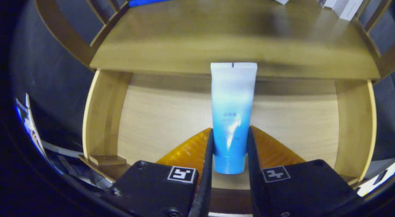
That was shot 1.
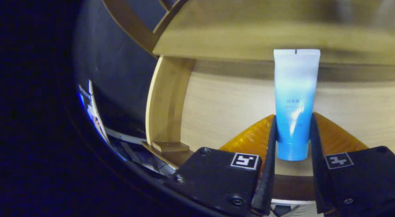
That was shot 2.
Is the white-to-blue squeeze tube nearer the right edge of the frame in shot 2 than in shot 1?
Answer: yes
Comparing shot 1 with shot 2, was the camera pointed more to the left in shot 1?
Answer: no
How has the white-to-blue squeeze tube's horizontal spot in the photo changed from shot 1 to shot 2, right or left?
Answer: right
